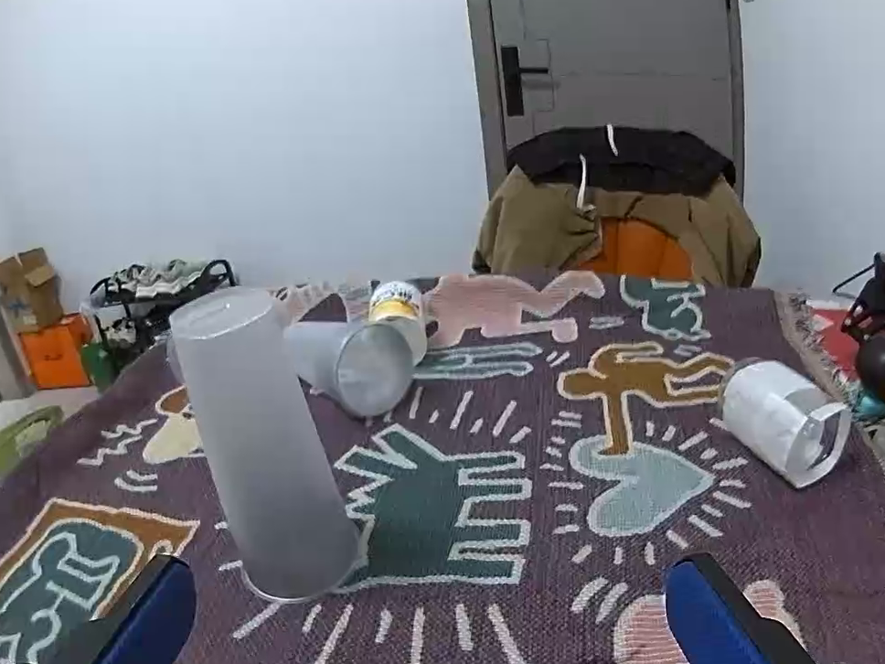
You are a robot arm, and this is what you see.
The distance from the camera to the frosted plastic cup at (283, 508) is 0.314 m.
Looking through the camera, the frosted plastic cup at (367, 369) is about 0.494 m away.
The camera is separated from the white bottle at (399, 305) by 0.575 m.
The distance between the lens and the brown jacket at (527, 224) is 1.159 m.
